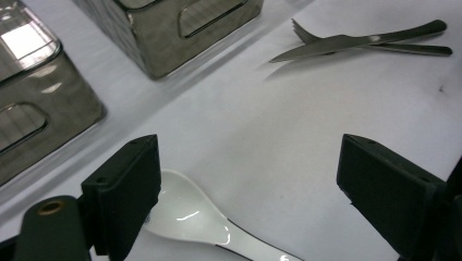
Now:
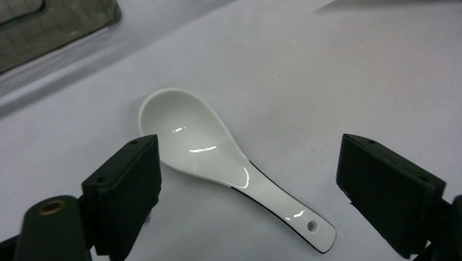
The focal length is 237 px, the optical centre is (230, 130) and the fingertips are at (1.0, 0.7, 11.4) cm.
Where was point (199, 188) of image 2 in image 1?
[187, 252]
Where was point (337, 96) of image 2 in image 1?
[293, 147]
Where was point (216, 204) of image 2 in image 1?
out of view
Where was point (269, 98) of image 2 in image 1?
[237, 159]
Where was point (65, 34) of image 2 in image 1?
[62, 136]
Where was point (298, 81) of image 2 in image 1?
[259, 140]
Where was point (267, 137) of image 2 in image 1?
[240, 194]
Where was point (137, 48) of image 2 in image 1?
[123, 135]
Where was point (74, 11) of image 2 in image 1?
[68, 116]
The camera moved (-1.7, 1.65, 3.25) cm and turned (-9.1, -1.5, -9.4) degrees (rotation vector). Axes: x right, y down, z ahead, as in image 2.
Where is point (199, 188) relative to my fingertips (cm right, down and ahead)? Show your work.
Match in image 1: (187, 252)
Lens distortion: small
Without the rotation = (187, 252) rotated by (9.1, 1.5, 9.4) degrees = (181, 200)
Shift in x = 181 − 199 = -18 px
Pixels from centre = 181 − 230 = -49 px
Depth = (focal length × move right − pixels from centre × move ahead) ÷ shift = (237 × (-1.7) − (-49) × 3.25) ÷ (-18) = (-402.9 − (-159.25)) ÷ (-18) = -243.65 ÷ (-18) = 13.5 cm
Right of the camera = (x − centre x) × depth ÷ focal length = (199 − 230) × 13.5 ÷ 237 = -1.8 cm
Down from the camera = (y − centre y) × depth ÷ focal length = (188 − 130) × 13.5 ÷ 237 = 3.3 cm
Offset = (right, down, depth) − fingertips = (-1.8, 3.3, 13.5) − (1.0, 0.7, 11.4) = (-2.8, 2.6, 2.1) cm
Would the fingertips close on that exact spot? no
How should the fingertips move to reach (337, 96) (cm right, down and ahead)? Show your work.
Match in image 1: (293, 147)
Lens distortion: small
Without the rotation = (293, 147) rotated by (9.1, 1.5, 9.4) degrees = (299, 120)
Shift in x = 299 − 337 = -38 px
Pixels from centre = 299 − 230 = 69 px
Depth = (focal length × move right − pixels from centre × move ahead) ÷ shift = (237 × (-1.7) − 69 × 3.25) ÷ (-38) = (-402.9 − 224.25) ÷ (-38) = -627.15 ÷ (-38) = 16.5 cm
Right of the camera = (x − centre x) × depth ÷ focal length = (337 − 230) × 16.5 ÷ 237 = 7.4 cm
Down from the camera = (y − centre y) × depth ÷ focal length = (96 − 130) × 16.5 ÷ 237 = -2.4 cm
Offset = (right, down, depth) − fingertips = (7.4, -2.4, 16.5) − (1.0, 0.7, 11.4) = (6.4, -3.1, 5.1) cm
Would the fingertips close on that exact spot? no
